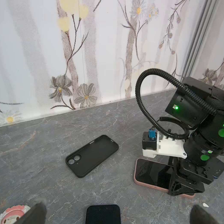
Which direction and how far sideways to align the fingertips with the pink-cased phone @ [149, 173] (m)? Looks like 0.085 m to the right.
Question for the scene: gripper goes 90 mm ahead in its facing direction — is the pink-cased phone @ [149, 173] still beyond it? Yep
